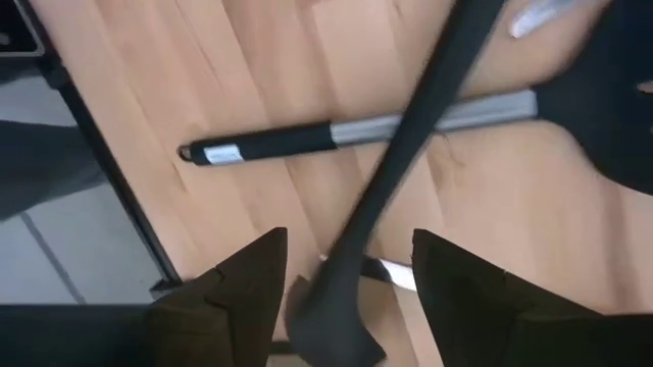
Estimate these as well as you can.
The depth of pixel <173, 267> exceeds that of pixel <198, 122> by 0.07 m.
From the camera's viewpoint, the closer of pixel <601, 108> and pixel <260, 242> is pixel <260, 242>.
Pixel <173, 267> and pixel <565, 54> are 0.33 m apart.
